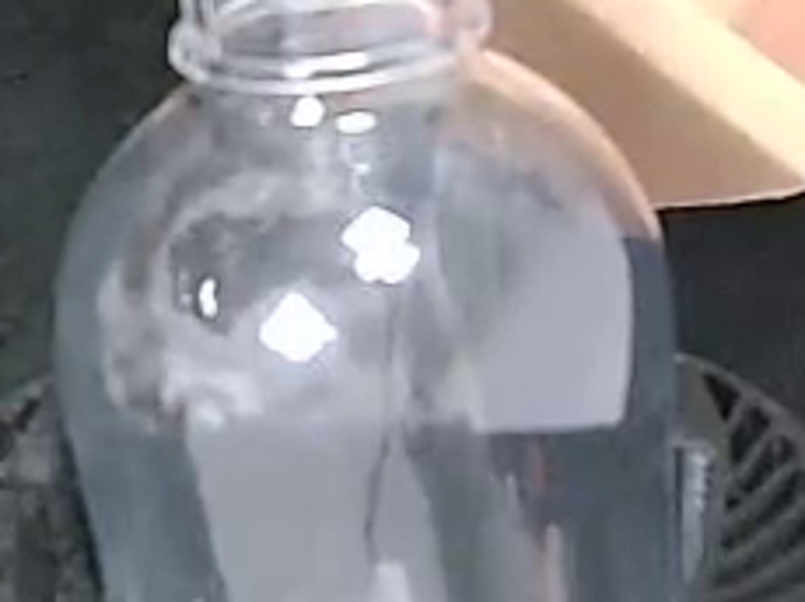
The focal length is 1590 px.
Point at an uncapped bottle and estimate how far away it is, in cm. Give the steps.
Pixel: (348, 274)
Endpoints: (71, 448), (680, 448)
Size in pixels = 680 - 71 = 609 px
Physical size: about 4.4 cm
Distance = focal length * physical size / size in pixels = 1590 * 4.4 / 609 = 11.5 cm
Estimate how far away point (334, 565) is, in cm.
10.7
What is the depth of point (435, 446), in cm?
10.5
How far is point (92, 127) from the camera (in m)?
0.179
